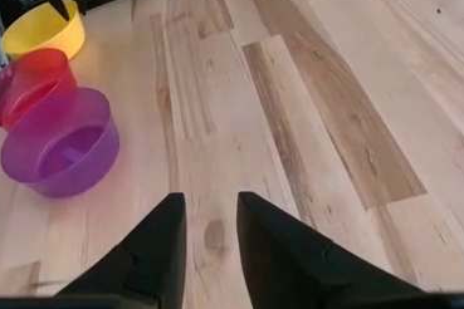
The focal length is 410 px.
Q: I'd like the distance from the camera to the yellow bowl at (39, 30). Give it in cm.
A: 60.5 cm
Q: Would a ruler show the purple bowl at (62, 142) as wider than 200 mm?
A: no
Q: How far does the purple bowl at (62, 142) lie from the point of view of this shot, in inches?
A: 17.8 in
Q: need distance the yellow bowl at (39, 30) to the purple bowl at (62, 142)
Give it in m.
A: 0.237 m
